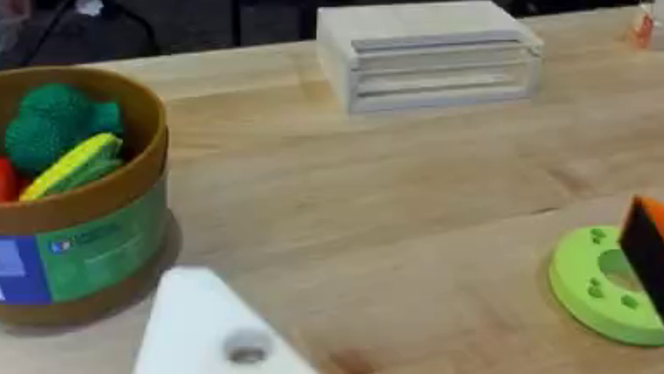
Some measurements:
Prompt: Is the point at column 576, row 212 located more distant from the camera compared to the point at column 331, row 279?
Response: yes

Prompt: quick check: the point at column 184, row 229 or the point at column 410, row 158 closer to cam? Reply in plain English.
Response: The point at column 184, row 229 sits closer.

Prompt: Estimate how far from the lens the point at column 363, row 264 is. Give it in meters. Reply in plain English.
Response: Depth: 0.406 meters.

